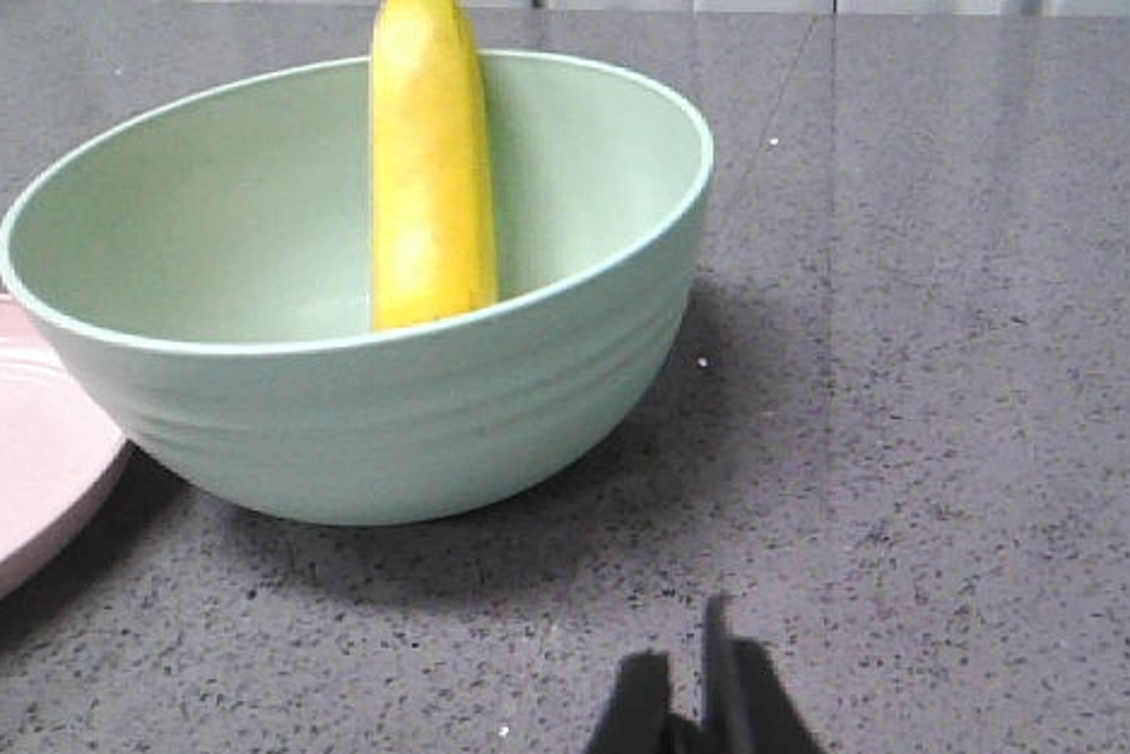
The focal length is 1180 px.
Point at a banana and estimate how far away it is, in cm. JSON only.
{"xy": [432, 208], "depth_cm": 37.9}
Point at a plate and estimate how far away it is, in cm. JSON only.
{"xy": [15, 454], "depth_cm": 39.5}
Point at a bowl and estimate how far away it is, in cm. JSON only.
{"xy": [186, 256], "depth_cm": 39.6}
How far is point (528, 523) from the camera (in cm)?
35.7
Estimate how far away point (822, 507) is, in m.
0.357
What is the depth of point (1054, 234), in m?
0.488
